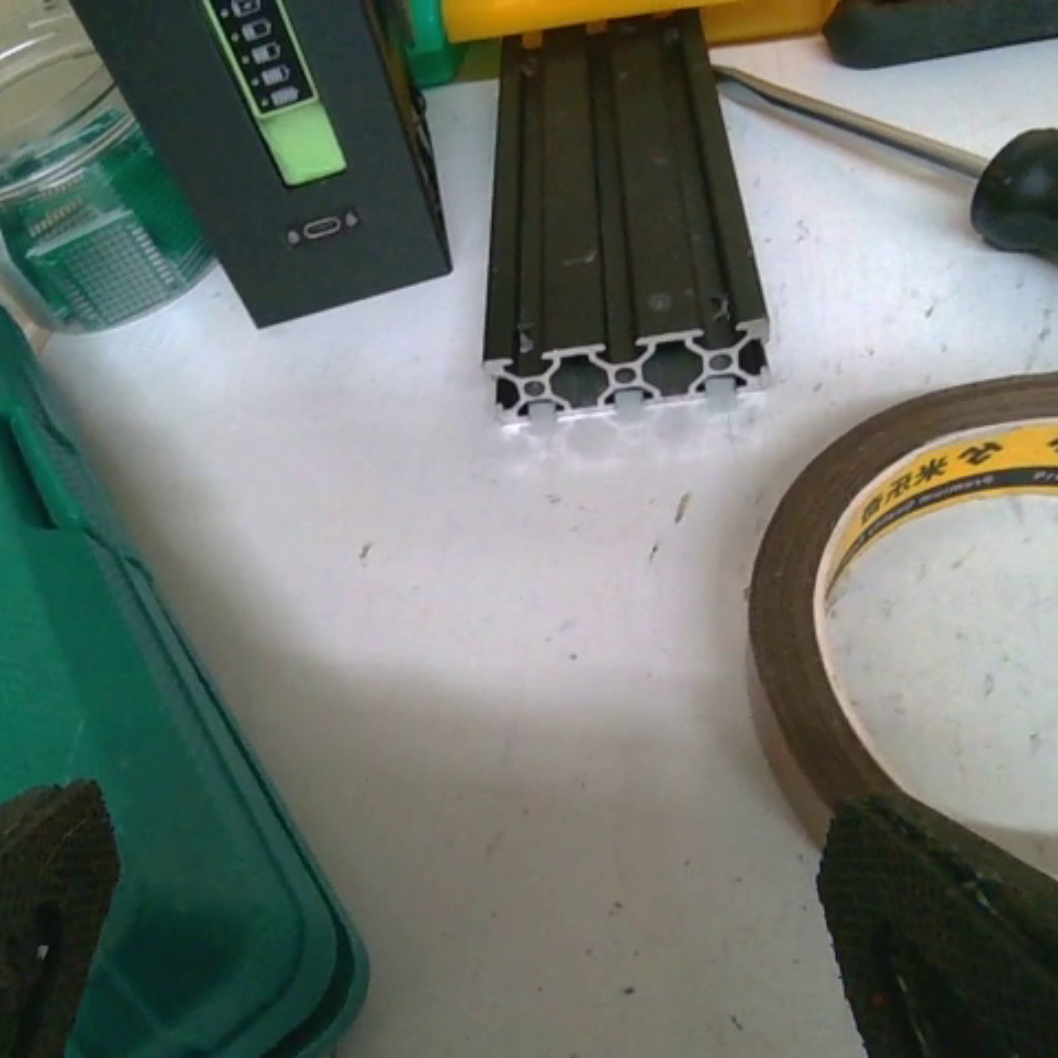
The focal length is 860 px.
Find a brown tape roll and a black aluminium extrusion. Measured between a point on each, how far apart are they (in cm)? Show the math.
Brown tape roll: at (1054, 435), depth ≈ 14.5 cm
Black aluminium extrusion: at (622, 270), depth ≈ 19.6 cm
Offset across the image ≈ 7.8 cm
Depth offset = 19.6 - 14.5 = 5.1 cm
Total distance = √(offset across the image² + depth offset²) = √(7.8² + 5.1²) = 9.3 cm
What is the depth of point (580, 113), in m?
0.237
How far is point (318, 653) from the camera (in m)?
0.179
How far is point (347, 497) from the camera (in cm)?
20.3
